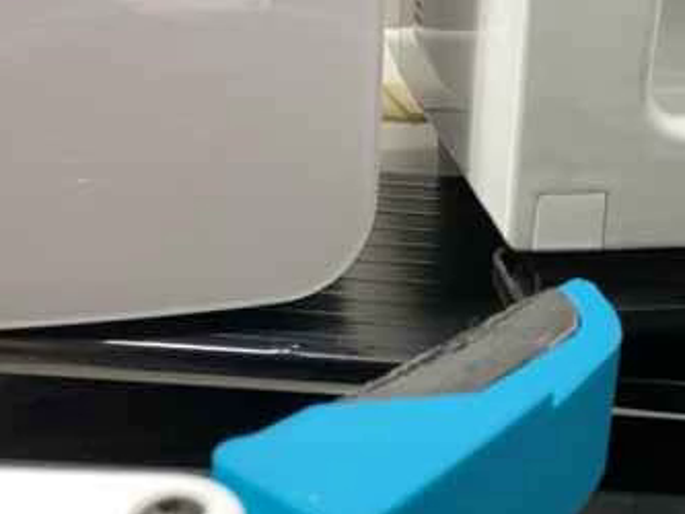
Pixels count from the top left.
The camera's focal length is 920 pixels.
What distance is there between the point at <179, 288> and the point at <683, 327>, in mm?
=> 143 mm
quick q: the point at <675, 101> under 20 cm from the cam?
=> No
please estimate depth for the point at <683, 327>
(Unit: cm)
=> 24.7 cm
